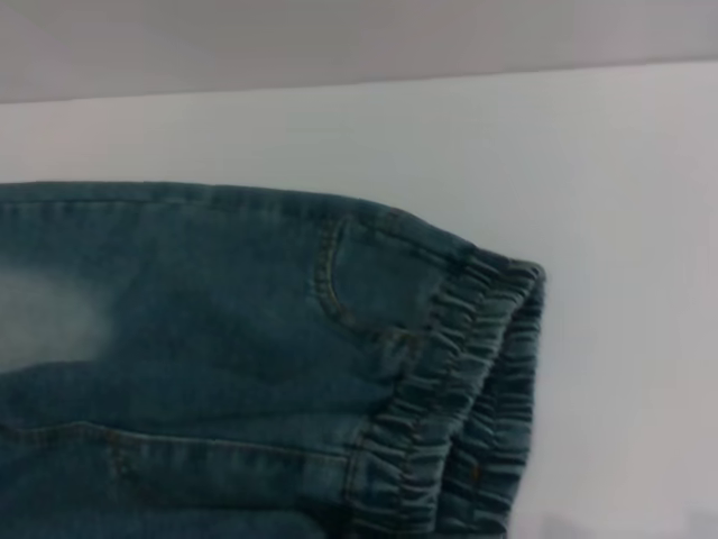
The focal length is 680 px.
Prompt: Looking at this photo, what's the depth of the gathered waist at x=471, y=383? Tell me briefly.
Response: 13.0 inches, roughly.

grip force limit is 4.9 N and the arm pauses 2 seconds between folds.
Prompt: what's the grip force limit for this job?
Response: 4.9 N

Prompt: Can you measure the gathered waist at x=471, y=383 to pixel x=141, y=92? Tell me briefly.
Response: 15.2 inches

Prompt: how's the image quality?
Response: a bit blurry and soft

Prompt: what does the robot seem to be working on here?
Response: it looks like it's handling or folding a piece of clothing laid out flat.

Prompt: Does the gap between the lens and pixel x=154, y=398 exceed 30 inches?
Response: Nope

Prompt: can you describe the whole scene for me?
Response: a pair of blue denim bottoms with an elastic waistband lies on a plain white surface, with the waist end pointing right. a pocket with visible stitching sits near the waistband, and there's a paler patch at the left edge. a greyish-pink band runs across the top of the view.

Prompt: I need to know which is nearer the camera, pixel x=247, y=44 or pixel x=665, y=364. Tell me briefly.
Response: Pixel x=665, y=364 is closer to the camera.

